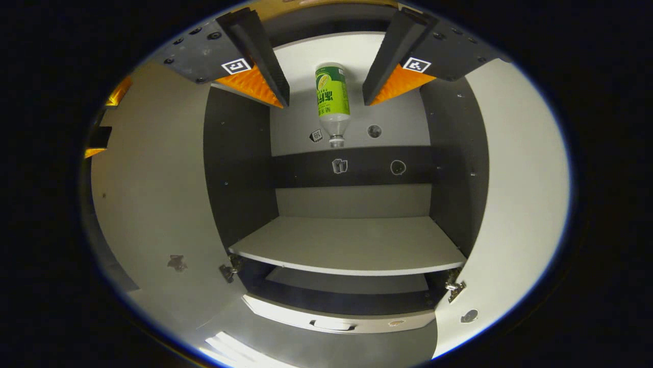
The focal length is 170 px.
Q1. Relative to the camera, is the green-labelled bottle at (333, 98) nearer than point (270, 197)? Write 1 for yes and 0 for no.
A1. 1

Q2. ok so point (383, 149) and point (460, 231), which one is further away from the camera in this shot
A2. Point (383, 149)

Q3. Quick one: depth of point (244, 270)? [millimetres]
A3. 324 mm

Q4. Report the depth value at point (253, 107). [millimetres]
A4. 417 mm

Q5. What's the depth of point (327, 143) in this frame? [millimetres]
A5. 463 mm

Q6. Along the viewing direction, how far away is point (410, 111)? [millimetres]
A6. 390 mm

